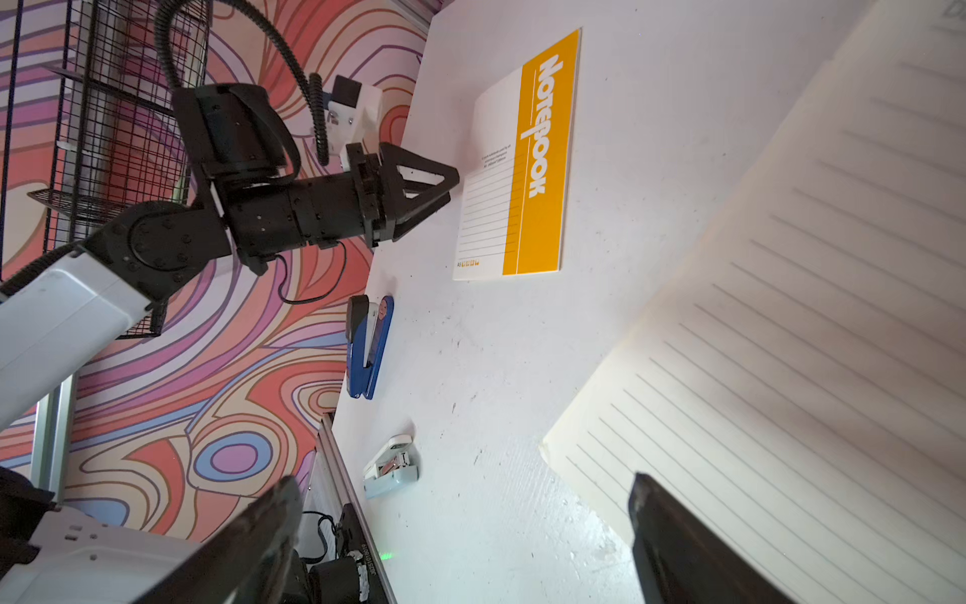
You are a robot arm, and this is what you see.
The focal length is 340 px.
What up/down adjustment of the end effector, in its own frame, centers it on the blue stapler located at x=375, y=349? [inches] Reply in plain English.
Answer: In the gripper frame, the vertical correction needed to align with the blue stapler located at x=375, y=349 is 7.9 inches down.
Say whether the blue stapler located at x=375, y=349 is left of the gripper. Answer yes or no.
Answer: yes
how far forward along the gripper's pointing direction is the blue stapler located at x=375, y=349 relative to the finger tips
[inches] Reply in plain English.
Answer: Counting only the direction the gripper points, the blue stapler located at x=375, y=349 is ahead of the jaw tips by 14.3 inches.
